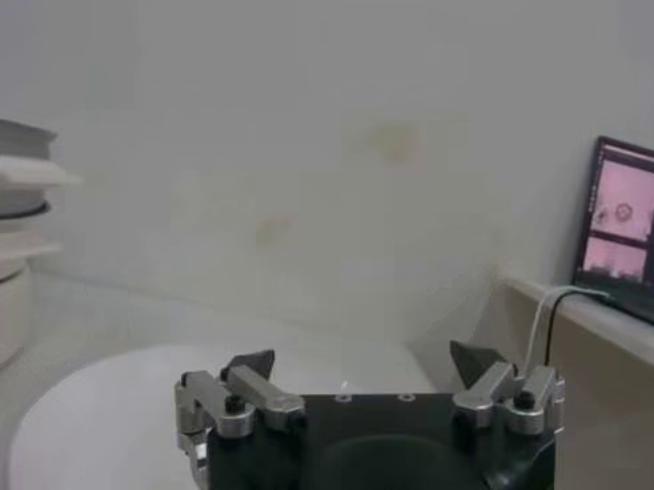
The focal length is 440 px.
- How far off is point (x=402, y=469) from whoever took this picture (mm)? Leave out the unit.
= 123
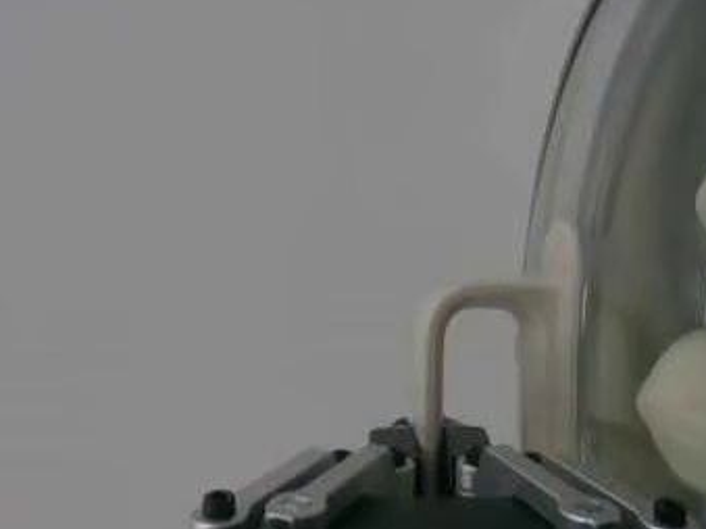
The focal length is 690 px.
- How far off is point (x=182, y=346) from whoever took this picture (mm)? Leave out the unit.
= 509
